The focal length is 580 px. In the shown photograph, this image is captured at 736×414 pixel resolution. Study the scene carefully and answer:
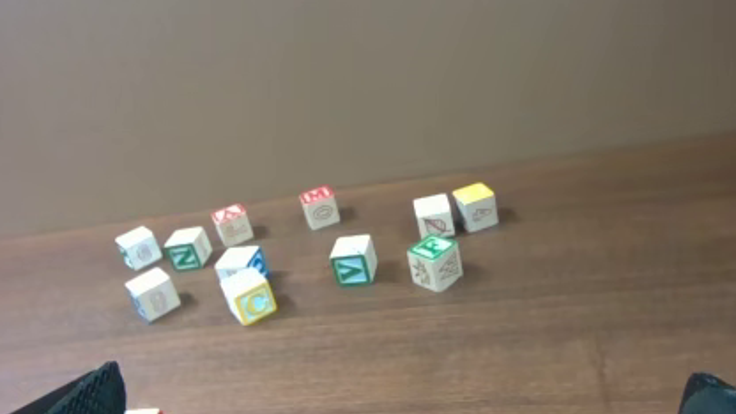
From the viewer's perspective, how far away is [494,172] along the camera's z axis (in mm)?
598

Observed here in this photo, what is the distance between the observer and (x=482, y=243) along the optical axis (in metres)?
0.481

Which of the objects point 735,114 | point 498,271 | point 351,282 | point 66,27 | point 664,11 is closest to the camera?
point 498,271

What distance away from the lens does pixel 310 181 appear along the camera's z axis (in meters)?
0.658

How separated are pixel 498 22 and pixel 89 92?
1.454ft

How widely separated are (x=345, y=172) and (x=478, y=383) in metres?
0.345

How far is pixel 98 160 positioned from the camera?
0.679 m

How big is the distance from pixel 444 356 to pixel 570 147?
31.9cm

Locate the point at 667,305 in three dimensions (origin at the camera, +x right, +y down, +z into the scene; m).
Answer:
(0.196, 0.064, 0.365)

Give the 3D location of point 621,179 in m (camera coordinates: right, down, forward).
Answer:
(0.238, -0.026, 0.522)

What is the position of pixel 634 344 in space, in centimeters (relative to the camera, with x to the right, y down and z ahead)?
(16.3, 8.4, 34.3)

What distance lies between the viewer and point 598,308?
0.377 m

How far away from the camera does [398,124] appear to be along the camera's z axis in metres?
0.610

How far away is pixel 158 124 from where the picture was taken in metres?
0.647

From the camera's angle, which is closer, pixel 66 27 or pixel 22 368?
pixel 22 368

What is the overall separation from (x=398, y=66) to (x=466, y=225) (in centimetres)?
18.5

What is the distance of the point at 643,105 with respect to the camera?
22.11 inches

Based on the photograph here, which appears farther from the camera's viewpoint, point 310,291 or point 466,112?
point 466,112

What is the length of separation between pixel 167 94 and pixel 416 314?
1.255ft

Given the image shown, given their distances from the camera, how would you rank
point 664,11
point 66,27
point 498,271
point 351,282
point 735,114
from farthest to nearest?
point 66,27
point 735,114
point 664,11
point 351,282
point 498,271

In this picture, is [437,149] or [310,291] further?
[437,149]

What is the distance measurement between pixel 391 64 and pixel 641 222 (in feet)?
0.924

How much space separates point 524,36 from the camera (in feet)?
1.794
